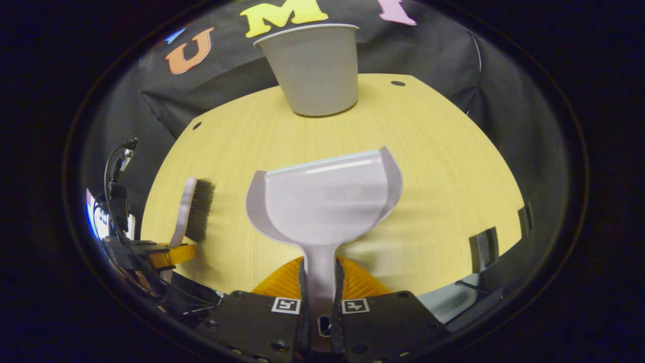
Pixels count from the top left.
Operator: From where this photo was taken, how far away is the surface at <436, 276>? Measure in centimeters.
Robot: 12.4 centimeters from the camera.
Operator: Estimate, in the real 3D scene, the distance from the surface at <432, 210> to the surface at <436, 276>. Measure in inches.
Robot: About 3.7 inches.
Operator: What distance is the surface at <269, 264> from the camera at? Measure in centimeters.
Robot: That's 17.0 centimeters.
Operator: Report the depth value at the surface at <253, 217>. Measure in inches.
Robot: That's 6.8 inches.
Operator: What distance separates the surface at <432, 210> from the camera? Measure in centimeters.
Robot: The surface at <432, 210> sits about 16.7 centimeters away.
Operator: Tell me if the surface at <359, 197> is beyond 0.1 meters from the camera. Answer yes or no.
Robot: Yes.
